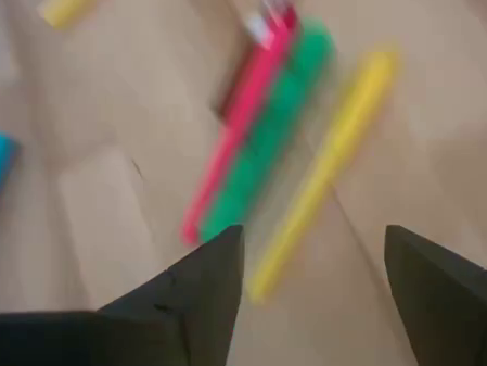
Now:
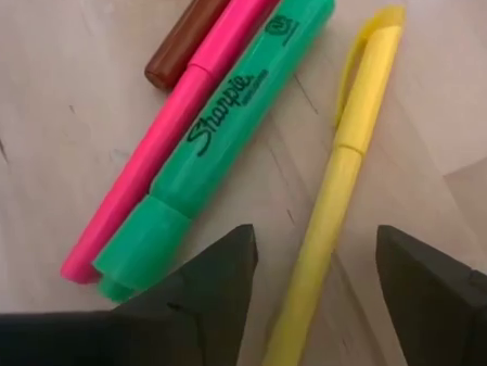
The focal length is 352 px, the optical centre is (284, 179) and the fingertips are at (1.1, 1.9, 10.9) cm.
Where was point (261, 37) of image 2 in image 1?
[284, 77]
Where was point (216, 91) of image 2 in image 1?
[258, 118]
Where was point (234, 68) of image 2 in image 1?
[273, 103]
